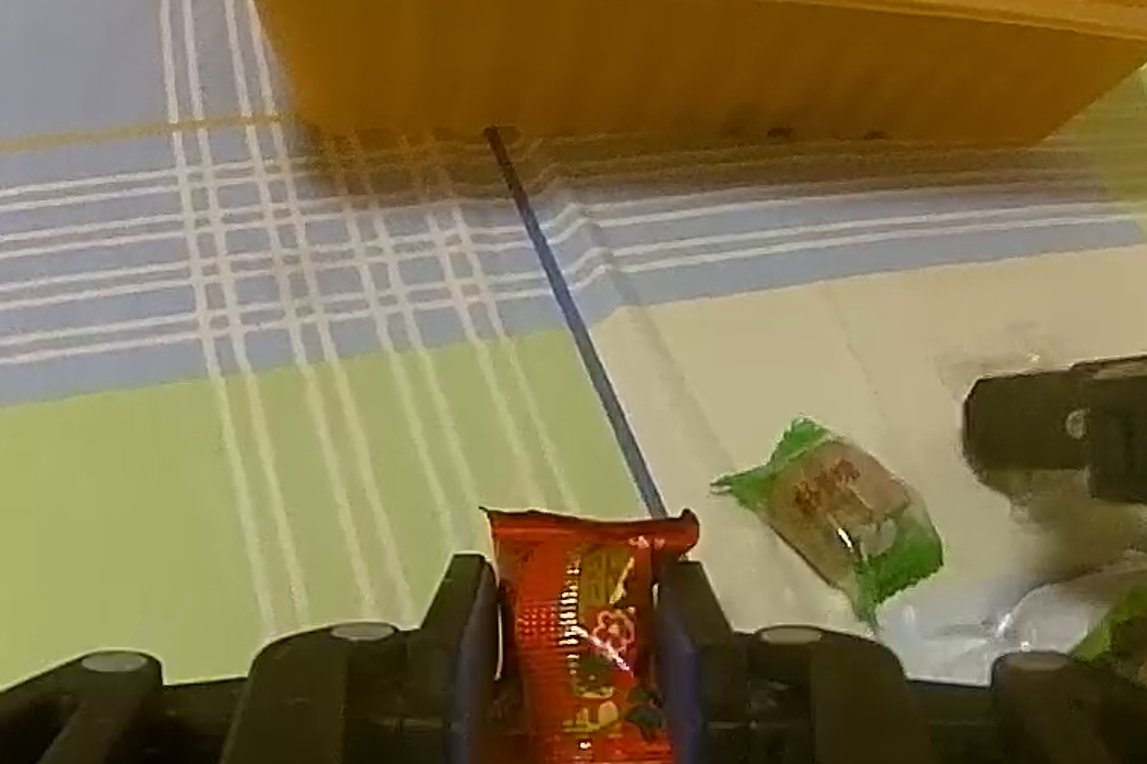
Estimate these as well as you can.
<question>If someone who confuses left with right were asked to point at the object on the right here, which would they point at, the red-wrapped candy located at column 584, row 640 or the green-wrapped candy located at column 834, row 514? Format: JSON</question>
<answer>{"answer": "the red-wrapped candy"}</answer>
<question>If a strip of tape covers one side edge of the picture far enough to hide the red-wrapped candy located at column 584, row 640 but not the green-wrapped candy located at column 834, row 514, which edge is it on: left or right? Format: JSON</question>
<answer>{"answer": "left"}</answer>
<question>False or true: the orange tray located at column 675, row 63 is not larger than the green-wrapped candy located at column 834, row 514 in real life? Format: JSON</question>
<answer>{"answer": "false"}</answer>
